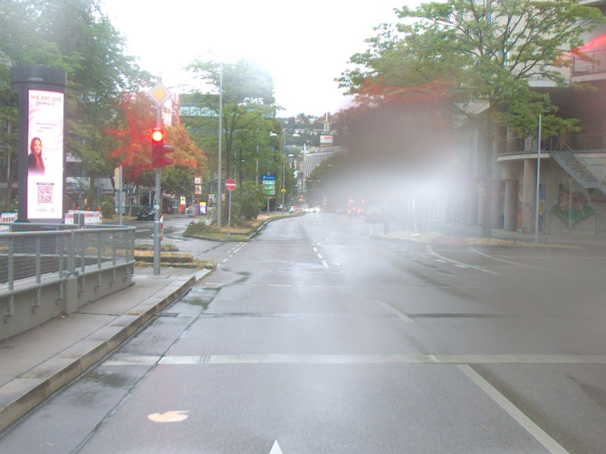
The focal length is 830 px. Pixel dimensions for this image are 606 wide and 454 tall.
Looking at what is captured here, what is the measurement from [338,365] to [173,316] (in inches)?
189

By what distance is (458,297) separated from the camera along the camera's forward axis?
15.7 meters

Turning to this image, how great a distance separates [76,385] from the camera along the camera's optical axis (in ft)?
25.1

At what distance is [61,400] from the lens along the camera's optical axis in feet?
23.9

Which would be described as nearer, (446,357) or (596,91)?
(446,357)

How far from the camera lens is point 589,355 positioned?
916 centimetres

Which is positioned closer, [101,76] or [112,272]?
[112,272]

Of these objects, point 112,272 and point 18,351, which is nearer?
point 18,351

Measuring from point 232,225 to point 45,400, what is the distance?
47.1m

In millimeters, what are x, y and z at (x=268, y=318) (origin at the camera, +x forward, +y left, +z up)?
(12419, 523, -1315)

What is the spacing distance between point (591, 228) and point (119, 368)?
145ft

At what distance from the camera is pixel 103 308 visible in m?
12.1

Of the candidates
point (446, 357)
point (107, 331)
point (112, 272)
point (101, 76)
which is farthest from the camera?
point (101, 76)

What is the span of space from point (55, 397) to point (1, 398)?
939 mm

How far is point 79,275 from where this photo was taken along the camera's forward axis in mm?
11850

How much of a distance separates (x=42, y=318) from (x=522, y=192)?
5017cm

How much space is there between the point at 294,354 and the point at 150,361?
5.14 feet

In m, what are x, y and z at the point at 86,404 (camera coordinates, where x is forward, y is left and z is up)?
(6.82, 1.78, -1.39)

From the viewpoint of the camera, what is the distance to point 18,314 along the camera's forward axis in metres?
9.40

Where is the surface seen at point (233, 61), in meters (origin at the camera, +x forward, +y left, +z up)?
(52.74, 4.39, 10.04)

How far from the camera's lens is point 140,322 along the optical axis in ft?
37.5

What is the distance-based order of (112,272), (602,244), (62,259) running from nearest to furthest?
(62,259)
(112,272)
(602,244)

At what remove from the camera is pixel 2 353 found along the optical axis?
8.21 meters
